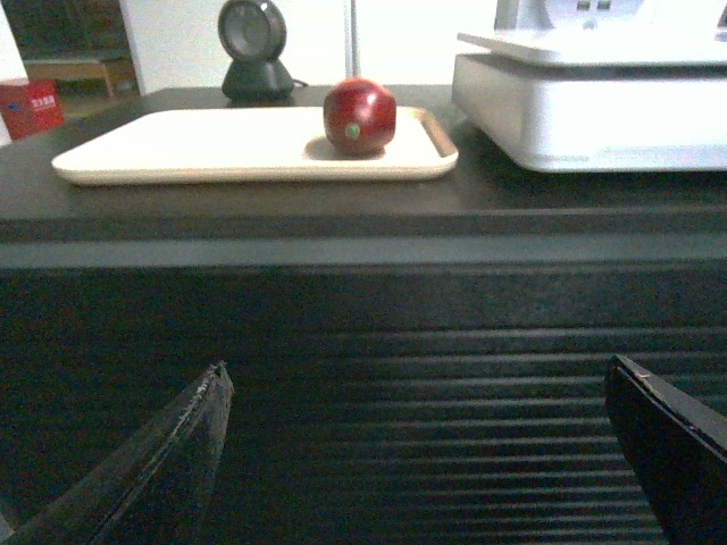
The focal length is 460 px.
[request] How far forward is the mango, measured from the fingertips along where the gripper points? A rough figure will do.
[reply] Roughly 292 mm.
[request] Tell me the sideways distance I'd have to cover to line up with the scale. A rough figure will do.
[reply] Right by 124 mm.
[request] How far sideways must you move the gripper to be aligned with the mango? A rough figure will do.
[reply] Left by 18 mm.
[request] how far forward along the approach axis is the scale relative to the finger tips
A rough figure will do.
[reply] Roughly 217 mm.
